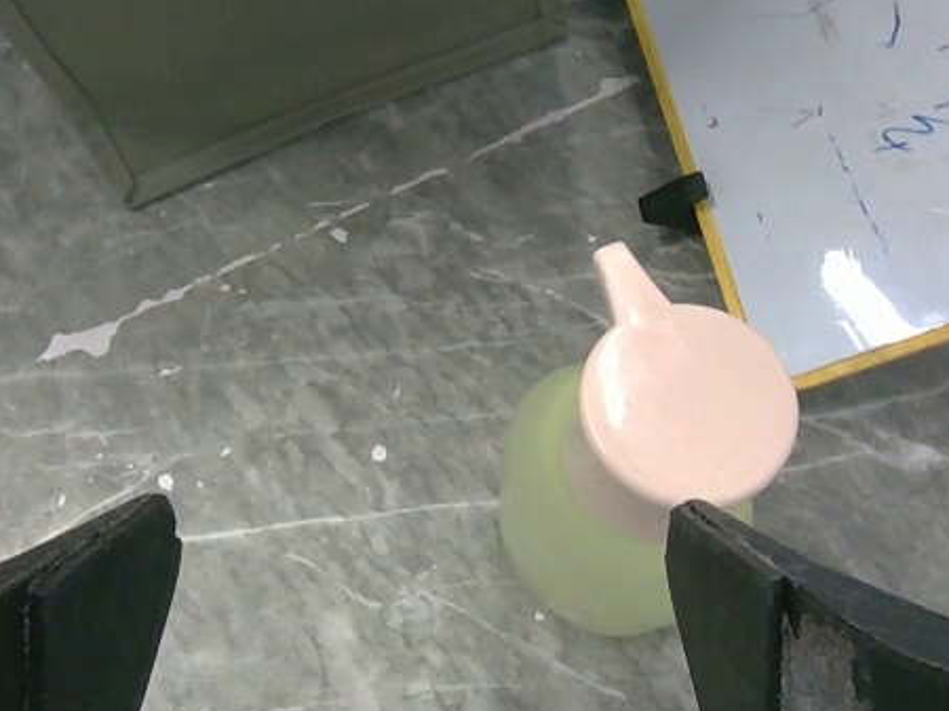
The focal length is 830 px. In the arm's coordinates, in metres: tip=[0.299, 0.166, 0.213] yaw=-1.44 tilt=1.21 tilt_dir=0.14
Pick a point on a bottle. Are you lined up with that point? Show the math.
Bottle: pixel (678, 414)
Where the gripper would land if lowered straight down: (457, 616)
Gap right in the image ≈ 0.051 m
Gap up in the image ≈ 0.026 m
Image right, in the arm's axes = (cos(yaw), sin(yaw)) = (cos(-1.44), sin(-1.44)) = (0.130, -0.991)
Image up, in the arm's axes = (-sin(yaw), cos(yaw)) = (0.991, 0.130)
Move = gap right × image right + gap up × image up = 0.051 × (0.130, -0.991) + 0.026 × (0.991, 0.130) = (0.032, -0.047) m
Target = tip + move = (0.299, 0.166) + (0.032, -0.047) = (0.331, 0.119) m
Distance to move = √(0.032² + (-0.047)²) = 0.057 m
Lined up (within 0.02 m)? 0.057 ≥ 0.02, so no
